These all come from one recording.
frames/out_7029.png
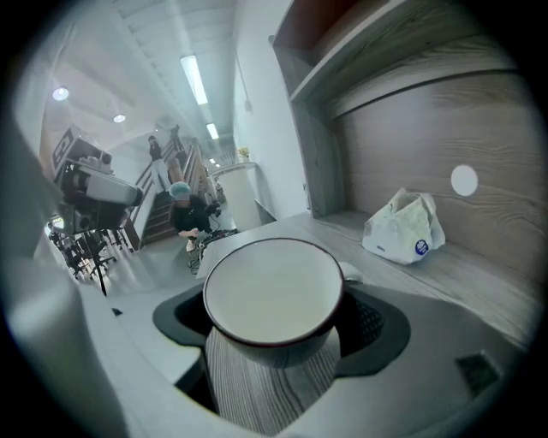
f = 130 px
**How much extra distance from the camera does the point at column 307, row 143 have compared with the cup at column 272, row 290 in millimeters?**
233

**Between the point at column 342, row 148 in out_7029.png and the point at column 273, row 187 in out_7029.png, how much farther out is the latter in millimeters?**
890

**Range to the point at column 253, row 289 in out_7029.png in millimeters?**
82

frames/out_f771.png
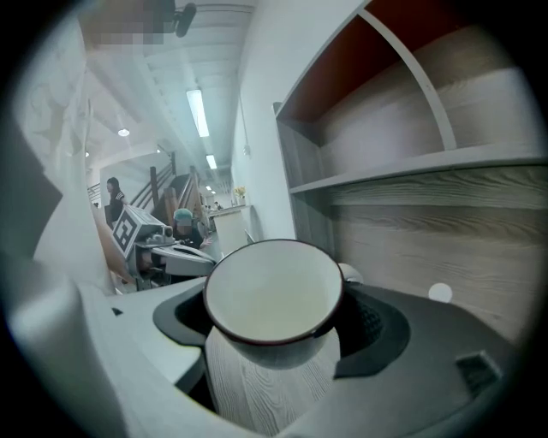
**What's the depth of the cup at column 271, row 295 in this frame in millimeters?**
77

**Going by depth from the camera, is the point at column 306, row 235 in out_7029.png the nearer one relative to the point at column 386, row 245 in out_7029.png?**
no

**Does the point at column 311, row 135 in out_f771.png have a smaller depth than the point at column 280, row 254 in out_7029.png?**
no

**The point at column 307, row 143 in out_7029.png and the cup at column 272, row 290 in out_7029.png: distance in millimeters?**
352

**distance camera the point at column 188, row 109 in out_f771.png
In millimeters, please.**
1628

